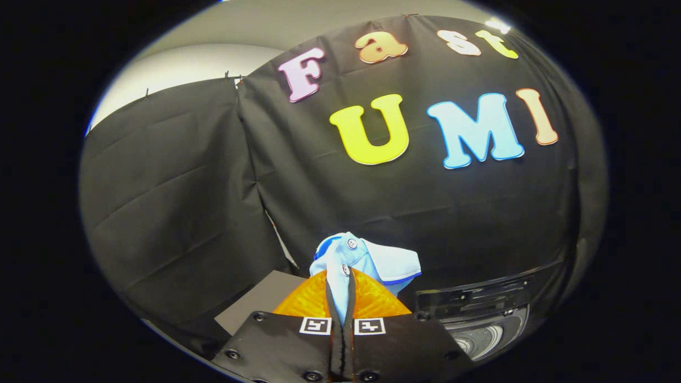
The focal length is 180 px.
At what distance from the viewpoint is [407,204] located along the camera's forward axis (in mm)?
742

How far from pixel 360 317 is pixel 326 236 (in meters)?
0.84

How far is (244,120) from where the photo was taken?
2.765ft

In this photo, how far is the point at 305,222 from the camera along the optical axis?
889 mm

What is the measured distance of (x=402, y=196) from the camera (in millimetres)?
742

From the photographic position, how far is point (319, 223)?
882 mm

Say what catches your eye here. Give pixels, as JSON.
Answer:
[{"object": "pale ribbed drum", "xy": [477, 339]}, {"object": "light blue shirt", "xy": [363, 261]}]

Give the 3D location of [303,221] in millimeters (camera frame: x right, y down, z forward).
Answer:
(-187, 172, 889)

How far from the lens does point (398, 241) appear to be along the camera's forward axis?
80.1cm

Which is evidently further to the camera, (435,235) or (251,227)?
(251,227)

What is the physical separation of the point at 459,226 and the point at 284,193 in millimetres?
838

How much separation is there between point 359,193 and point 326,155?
0.799 feet

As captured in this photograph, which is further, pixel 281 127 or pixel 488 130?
pixel 281 127

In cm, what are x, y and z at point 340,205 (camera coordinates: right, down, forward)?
(0.0, 7.7, 84.7)

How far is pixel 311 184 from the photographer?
0.86 m

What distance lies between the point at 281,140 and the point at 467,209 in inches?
36.61

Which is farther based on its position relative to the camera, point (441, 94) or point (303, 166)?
point (303, 166)

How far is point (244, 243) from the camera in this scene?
2.516 feet
